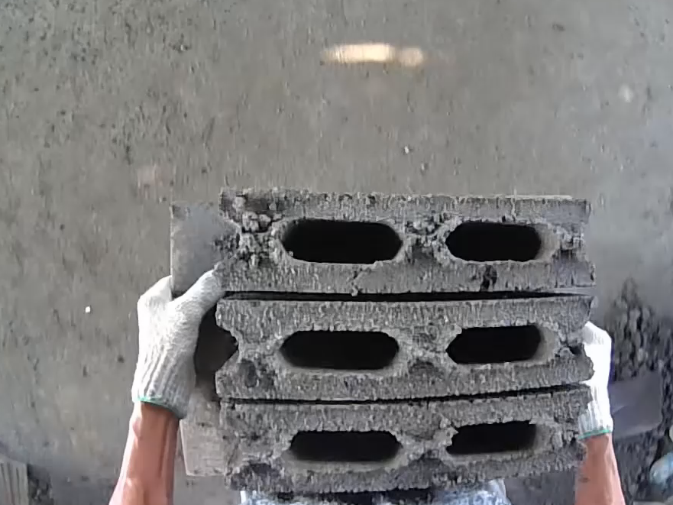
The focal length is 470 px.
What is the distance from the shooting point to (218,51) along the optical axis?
4.482ft

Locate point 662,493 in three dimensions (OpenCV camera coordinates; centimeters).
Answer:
(120.1, 90.3, 125.2)

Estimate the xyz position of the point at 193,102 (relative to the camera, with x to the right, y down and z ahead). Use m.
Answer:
(-0.447, -0.464, 1.367)

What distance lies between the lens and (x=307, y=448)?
0.381 metres

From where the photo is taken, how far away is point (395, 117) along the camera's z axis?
1349 mm

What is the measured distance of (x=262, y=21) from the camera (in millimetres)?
1368

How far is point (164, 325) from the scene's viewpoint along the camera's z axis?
1.382 feet

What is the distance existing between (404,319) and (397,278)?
30 mm

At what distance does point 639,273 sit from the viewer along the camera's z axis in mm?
1330

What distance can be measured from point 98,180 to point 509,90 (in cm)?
133.4

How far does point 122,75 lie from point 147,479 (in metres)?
1.377

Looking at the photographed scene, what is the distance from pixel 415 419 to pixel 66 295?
1.322 m

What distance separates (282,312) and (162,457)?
0.209 m

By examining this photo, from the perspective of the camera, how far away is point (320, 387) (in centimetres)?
32.1

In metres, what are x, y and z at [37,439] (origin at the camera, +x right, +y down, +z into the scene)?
(-0.995, 0.636, 1.247)

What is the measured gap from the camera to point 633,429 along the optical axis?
129.2cm

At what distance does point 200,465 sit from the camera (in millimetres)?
459

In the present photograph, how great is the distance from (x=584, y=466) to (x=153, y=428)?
437 mm
